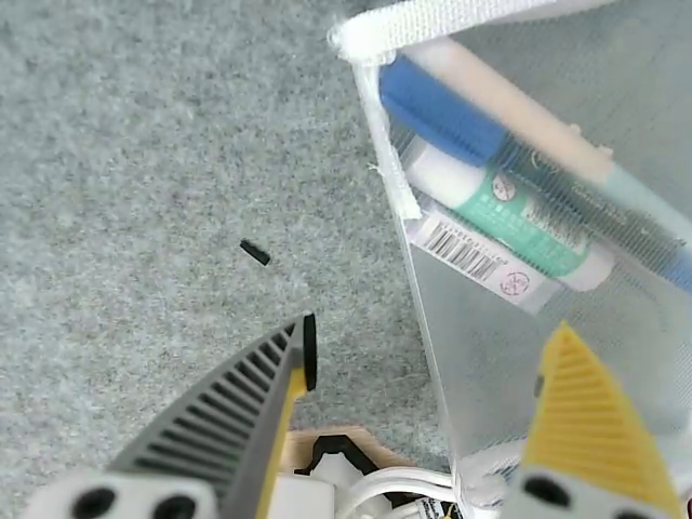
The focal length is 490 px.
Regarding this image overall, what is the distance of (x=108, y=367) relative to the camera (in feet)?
0.708

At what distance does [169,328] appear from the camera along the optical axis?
20.6cm

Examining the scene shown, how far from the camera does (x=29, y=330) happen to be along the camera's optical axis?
0.208m

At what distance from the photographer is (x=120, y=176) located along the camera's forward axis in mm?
174

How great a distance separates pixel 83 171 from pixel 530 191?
0.162m

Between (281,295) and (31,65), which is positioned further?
(281,295)

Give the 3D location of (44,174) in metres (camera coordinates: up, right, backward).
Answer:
(0.028, -0.103, -0.174)

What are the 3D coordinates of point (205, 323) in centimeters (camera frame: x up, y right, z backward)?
(-2.8, -5.4, -20.5)

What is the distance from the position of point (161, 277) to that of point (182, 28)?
0.092m

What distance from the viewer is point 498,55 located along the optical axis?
155 millimetres

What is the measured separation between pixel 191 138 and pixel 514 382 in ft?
0.547

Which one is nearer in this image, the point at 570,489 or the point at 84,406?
the point at 570,489

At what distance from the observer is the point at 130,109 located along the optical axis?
163 millimetres

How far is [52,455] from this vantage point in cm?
24.7

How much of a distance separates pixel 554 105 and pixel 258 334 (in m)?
0.141

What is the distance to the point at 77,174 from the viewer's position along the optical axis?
0.570 ft

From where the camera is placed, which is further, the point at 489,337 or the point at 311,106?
the point at 489,337

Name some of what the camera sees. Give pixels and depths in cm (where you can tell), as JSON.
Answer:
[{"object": "blue pen", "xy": [443, 114]}, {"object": "small black fleck", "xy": [256, 252], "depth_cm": 18.7}, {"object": "pale pen", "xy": [508, 97]}, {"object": "glue stick", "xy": [508, 207]}]
